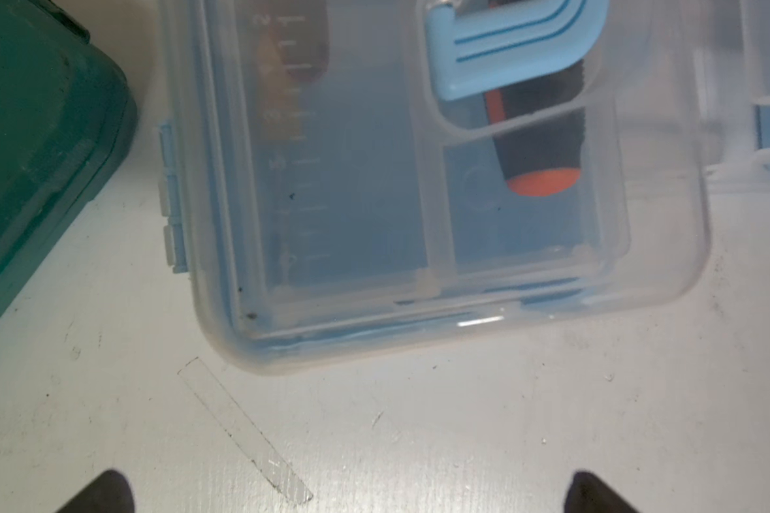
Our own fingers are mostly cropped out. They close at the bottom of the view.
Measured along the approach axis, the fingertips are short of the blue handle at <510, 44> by 62 millimeters.
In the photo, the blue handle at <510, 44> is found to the right of the gripper.
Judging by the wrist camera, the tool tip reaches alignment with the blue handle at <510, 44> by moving up.
